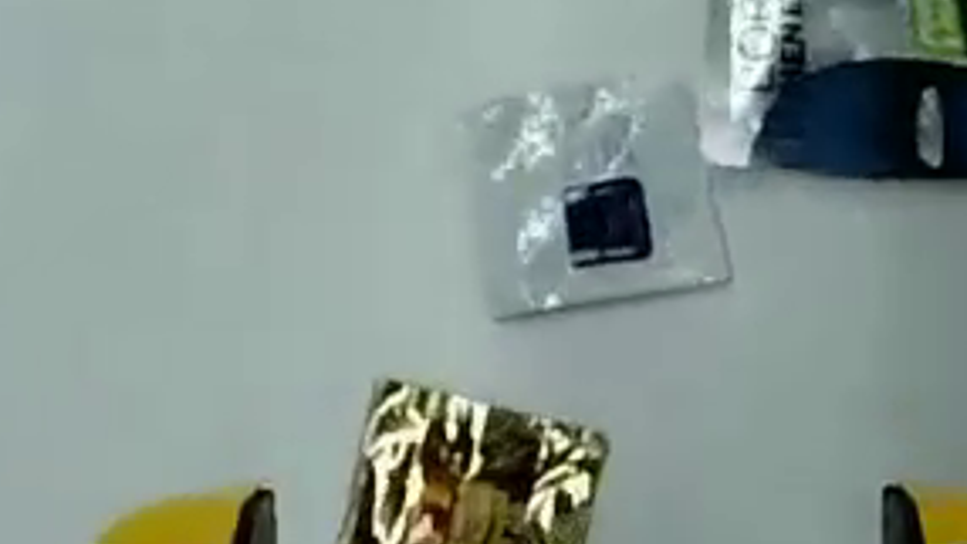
Along the viewing direction, how far away is the gold foil sachet? Round it.
Answer:
7 inches.
Quick check: the dark square wider than 0.38 inches?
Answer:
Yes.
Can you tell how far the dark square is from the camera? Round it.
Answer:
8 inches.
